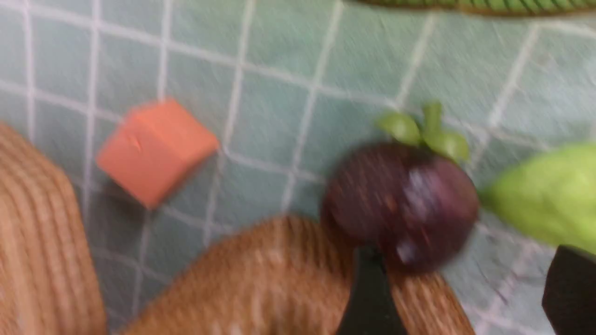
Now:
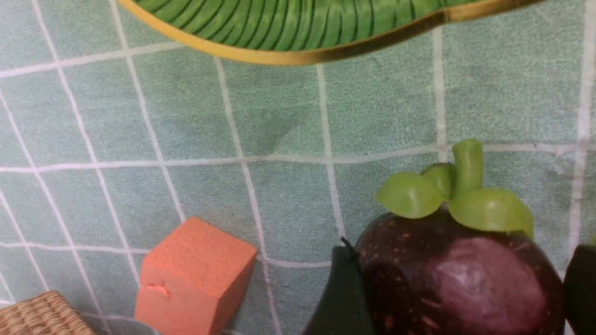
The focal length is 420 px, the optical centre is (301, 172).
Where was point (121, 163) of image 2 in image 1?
[122, 27]
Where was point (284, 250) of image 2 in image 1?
[245, 150]
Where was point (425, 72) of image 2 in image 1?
[411, 47]
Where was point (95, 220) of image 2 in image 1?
[68, 71]
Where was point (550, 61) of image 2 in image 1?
[492, 70]
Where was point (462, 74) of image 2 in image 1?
[434, 59]
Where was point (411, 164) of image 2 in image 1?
[374, 112]
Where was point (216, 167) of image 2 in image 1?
[214, 62]
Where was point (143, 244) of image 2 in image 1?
[110, 108]
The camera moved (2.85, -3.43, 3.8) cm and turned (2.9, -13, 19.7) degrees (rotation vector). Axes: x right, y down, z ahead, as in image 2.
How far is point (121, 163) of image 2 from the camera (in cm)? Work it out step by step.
Match in image 1: (122, 27)
Lens distortion: small
Corrected for the turn = (122, 27) rotated by (-2.9, 13, -19.7) degrees = (195, 107)
Shift in x = 195 - 121 = 74 px
Pixels from centre = 195 - 301 = -106 px
Depth = (focal length * move right - pixels from centre * move ahead) / shift = (420 * 2.85 - (-106) * 3.8) / 74 = (1197 - (-402.8)) / 74 = 1599.8 / 74 = 21.6 cm
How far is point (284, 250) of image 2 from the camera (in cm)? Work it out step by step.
Match in image 1: (245, 150)
Lens distortion: small
Corrected for the turn = (245, 150) rotated by (-2.9, 13, -19.7) degrees = (338, 175)
Shift in y = 175 - 250 = -75 px
Pixels from centre = 175 - 172 = 3 px
Depth = (focal length * move down - pixels from centre * move ahead) / shift = (420 * (-3.43) - 3 * 3.8) / (-75) = (-1440.6 - 11.4) / (-75) = -1452 / (-75) = 19.4 cm
